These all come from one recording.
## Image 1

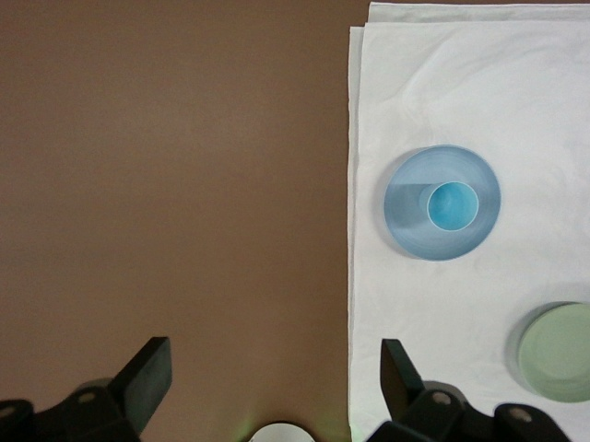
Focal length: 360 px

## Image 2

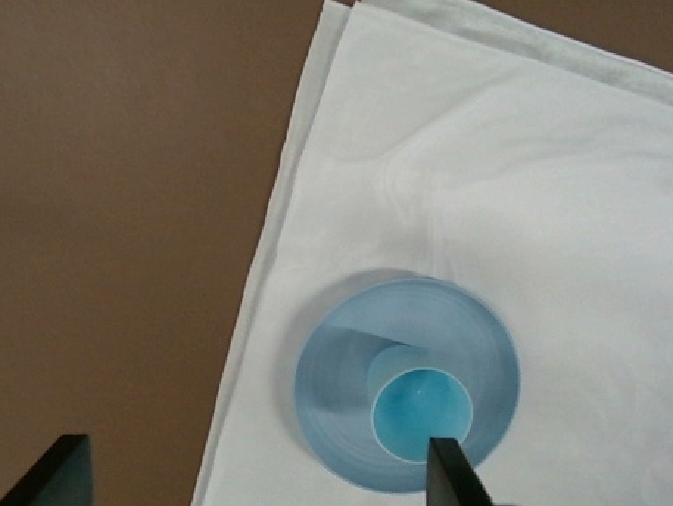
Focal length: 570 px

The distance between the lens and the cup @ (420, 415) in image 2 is 47.6 centimeters.
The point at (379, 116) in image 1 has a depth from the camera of 59.5 centimeters.
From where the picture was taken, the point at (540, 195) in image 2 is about 49.8 centimeters away.
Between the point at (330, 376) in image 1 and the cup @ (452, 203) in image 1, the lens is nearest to the cup @ (452, 203) in image 1.
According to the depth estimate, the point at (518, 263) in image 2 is 50.6 centimeters from the camera.
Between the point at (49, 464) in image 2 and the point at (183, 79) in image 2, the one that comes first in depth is the point at (49, 464) in image 2.
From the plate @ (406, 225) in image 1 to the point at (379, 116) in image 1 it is 19.1 centimeters.
